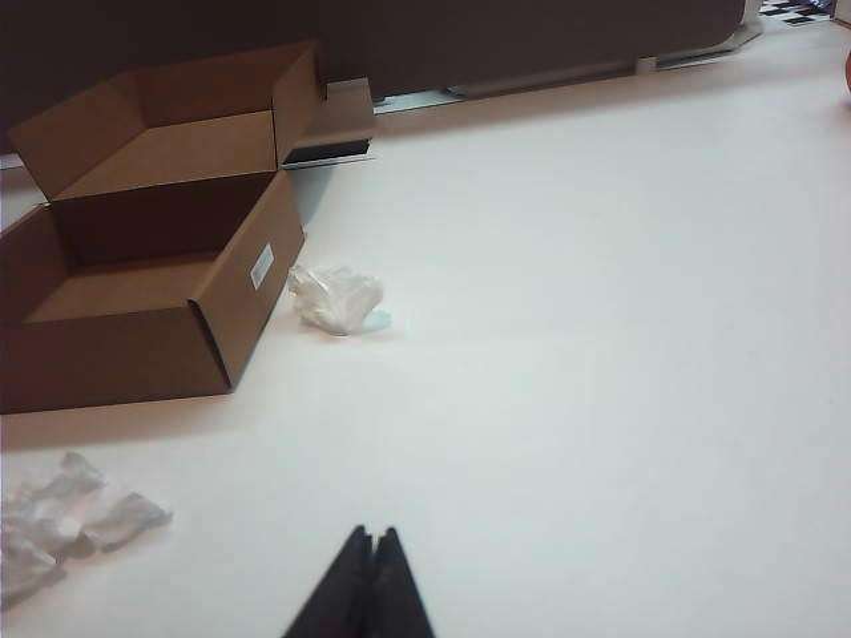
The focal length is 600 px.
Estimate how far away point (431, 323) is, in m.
0.370
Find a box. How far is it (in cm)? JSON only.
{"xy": [142, 279], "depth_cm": 47.4}
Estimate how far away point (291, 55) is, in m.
0.595
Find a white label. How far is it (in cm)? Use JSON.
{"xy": [263, 262], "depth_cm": 40.3}
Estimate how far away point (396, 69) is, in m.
0.701
